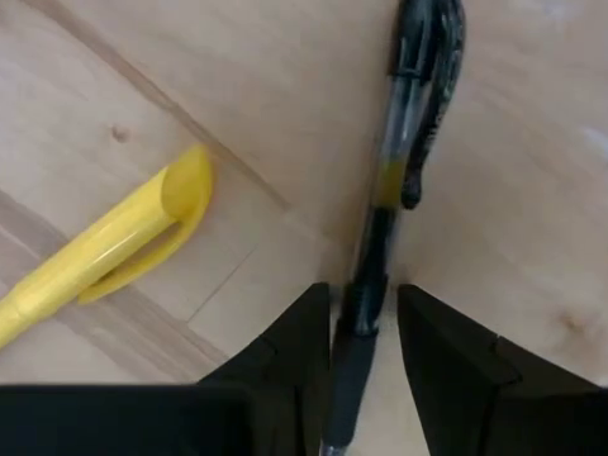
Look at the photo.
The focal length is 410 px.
Say the depth of the black pen at pixel (390, 202). Tell me briefly. Answer: I'd say 92 mm.
Say the depth of the yellow pen at pixel (66, 285). Tell me briefly. Answer: I'd say 100 mm.
Say the depth of the spot at (28, 232). Tell me briefly. Answer: I'd say 104 mm.
Say the depth of the spot at (303, 409). Tell me briefly. Answer: I'd say 60 mm.
Say the depth of the spot at (310, 41). Tell me briefly. Answer: I'd say 82 mm.
Say the depth of the spot at (479, 236). Tell me briefly. Answer: I'd say 95 mm.
The spot at (233, 371) is how far from the camera? Tell me briefly. Answer: Somewhere near 62 mm.
